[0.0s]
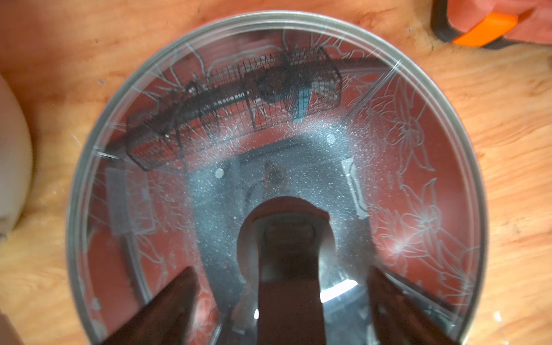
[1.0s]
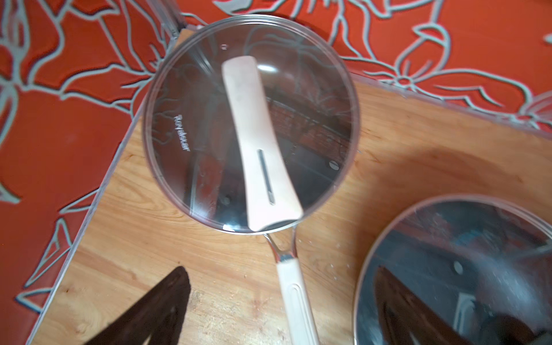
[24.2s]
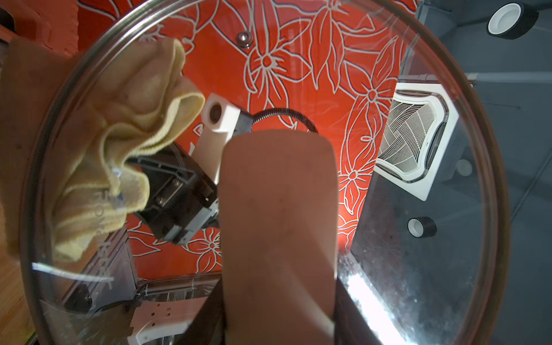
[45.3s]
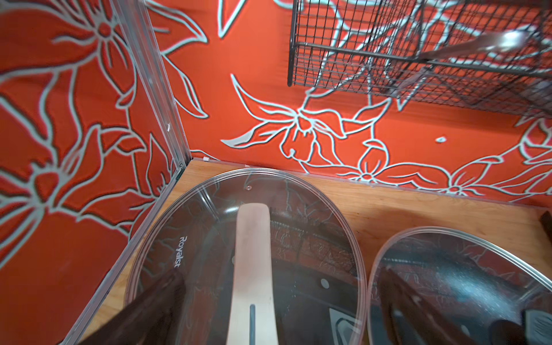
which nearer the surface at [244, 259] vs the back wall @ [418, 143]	the surface at [244, 259]
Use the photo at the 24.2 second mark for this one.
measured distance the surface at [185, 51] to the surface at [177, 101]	476 millimeters
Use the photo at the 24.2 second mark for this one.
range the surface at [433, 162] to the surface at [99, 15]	2140 millimeters
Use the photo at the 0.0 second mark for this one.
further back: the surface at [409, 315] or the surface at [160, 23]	the surface at [160, 23]
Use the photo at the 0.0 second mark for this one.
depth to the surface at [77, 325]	228 millimeters
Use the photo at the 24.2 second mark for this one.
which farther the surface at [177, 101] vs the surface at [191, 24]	the surface at [191, 24]
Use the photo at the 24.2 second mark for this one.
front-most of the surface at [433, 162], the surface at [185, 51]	the surface at [185, 51]
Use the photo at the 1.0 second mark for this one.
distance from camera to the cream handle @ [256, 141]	210 millimeters
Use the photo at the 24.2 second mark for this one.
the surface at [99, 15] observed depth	461 millimeters
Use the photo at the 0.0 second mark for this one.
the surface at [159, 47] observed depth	233 millimeters
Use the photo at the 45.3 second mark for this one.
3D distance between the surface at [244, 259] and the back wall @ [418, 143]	444 millimeters
